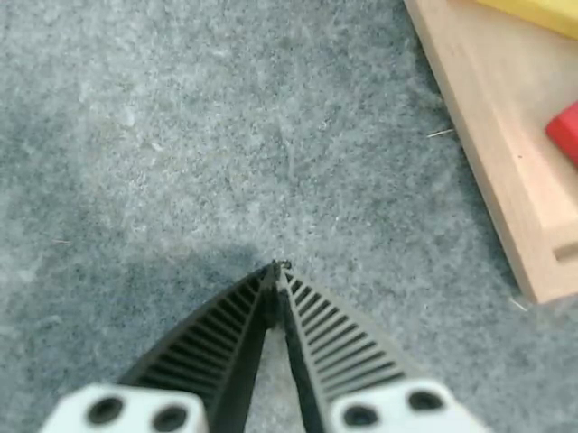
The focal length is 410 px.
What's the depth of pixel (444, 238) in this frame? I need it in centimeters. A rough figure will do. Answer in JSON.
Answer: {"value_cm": 13}
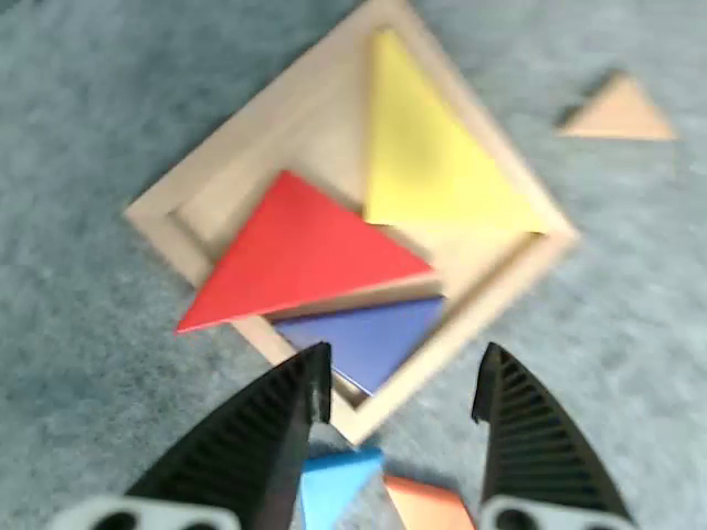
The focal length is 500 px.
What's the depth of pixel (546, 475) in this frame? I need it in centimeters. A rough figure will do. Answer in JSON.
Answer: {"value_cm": 8}
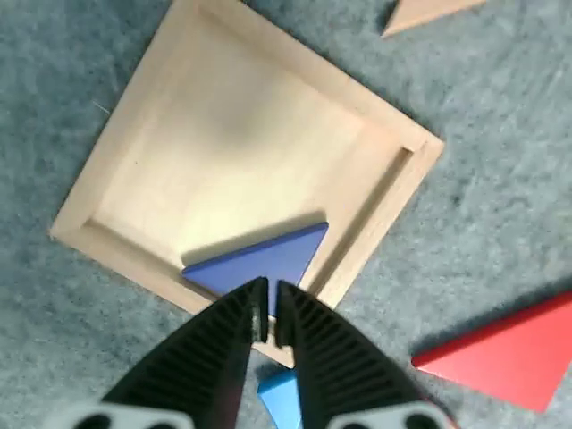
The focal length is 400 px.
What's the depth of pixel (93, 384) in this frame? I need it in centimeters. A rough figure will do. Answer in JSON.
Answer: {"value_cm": 19}
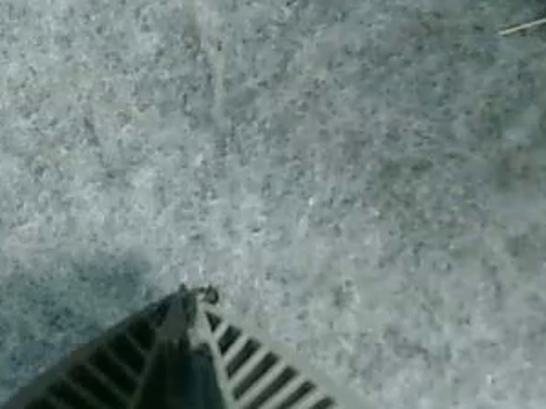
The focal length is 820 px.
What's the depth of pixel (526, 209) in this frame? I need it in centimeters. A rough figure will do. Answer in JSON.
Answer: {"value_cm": 14}
